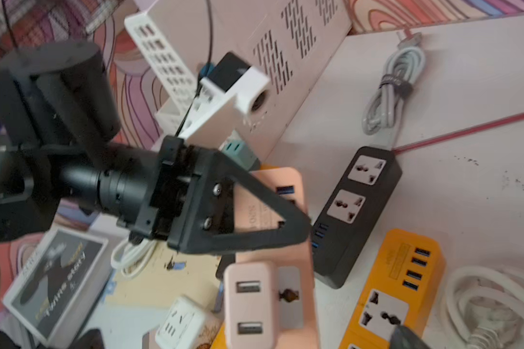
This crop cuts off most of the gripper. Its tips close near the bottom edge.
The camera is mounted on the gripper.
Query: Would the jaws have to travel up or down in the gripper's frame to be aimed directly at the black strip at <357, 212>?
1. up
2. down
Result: 2
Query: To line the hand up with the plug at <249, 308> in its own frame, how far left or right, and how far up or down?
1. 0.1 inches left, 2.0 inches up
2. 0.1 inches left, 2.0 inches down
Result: 2
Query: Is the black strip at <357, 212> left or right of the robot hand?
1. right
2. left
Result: 1
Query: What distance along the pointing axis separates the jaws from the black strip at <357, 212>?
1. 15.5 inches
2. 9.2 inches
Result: 2
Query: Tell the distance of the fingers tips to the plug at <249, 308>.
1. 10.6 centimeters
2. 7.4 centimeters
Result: 2
